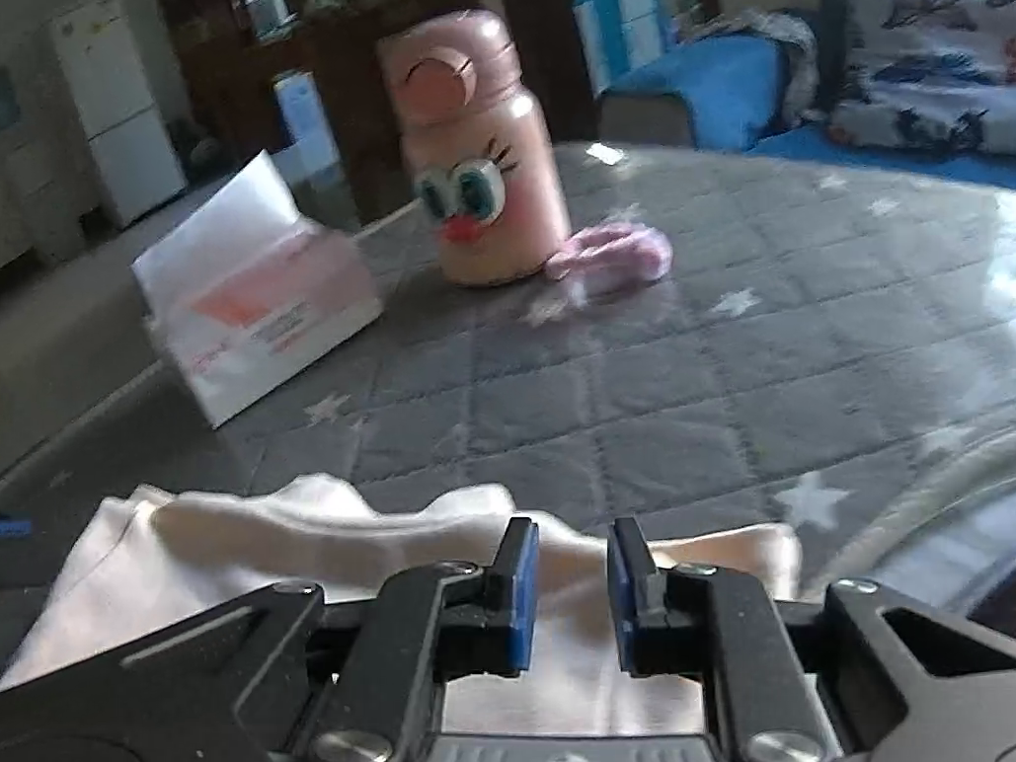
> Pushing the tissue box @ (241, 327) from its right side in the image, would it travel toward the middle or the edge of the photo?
The edge
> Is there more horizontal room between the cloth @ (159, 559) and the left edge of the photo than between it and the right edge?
No
